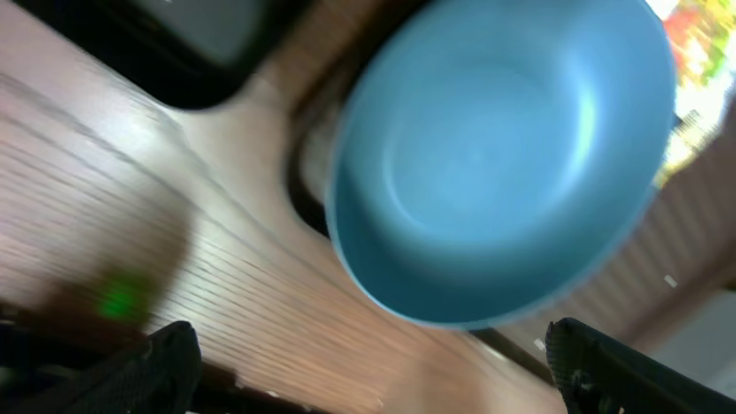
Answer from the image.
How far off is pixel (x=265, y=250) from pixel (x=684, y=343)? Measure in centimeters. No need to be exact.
~47 centimeters.
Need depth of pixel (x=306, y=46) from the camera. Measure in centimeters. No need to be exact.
~19 centimeters.
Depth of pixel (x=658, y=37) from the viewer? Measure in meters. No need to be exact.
~0.18 meters.
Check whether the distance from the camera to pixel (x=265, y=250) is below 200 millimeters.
No.
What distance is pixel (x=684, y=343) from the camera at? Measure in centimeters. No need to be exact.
~42 centimeters.
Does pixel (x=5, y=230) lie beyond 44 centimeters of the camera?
No.
